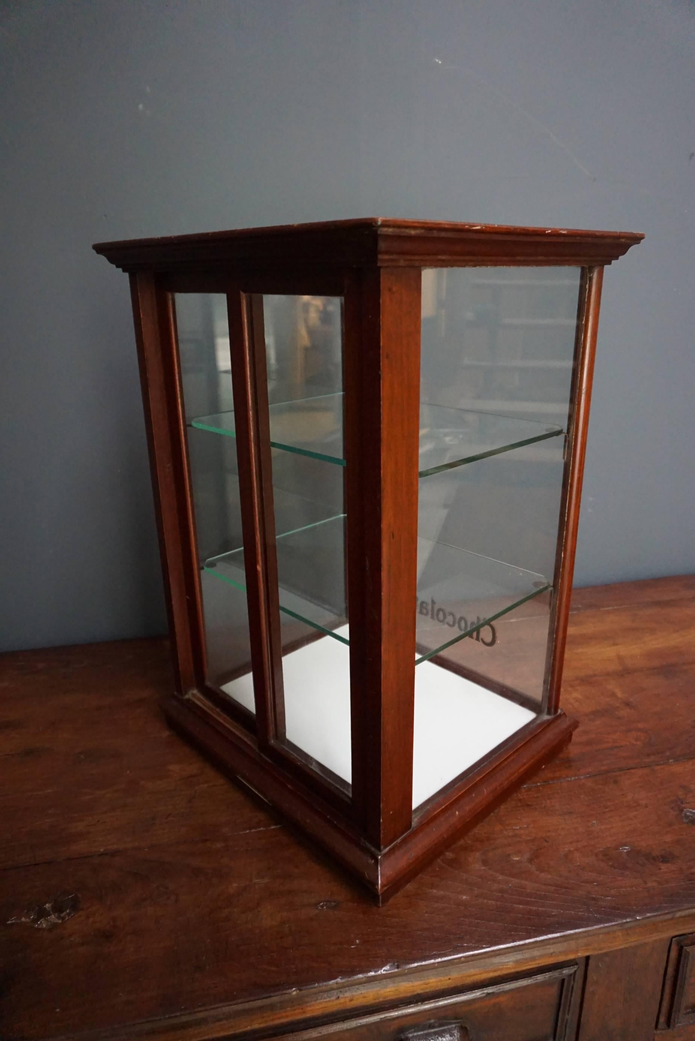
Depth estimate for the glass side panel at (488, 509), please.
96.0 centimeters

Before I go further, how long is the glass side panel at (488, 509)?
50.7 centimeters

